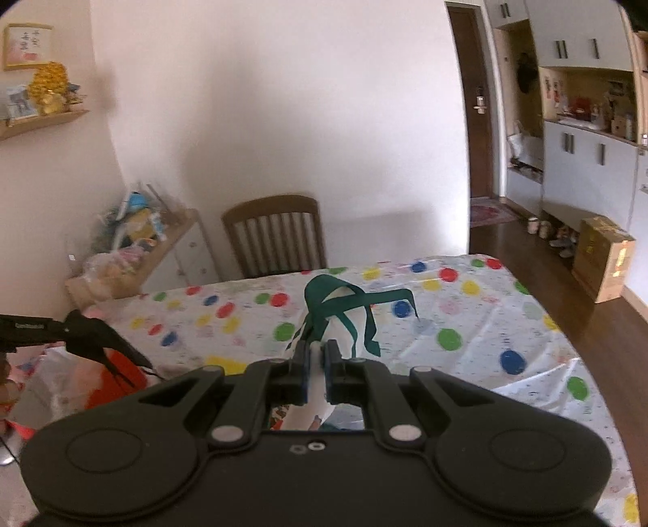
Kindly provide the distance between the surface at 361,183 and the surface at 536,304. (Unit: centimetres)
95.2 cm
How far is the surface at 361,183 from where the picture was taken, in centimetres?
126.8 cm
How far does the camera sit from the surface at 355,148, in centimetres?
118.8 cm
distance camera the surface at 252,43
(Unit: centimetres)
93.7 cm
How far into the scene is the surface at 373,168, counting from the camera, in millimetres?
1231 mm
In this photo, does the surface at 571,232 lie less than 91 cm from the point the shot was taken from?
no
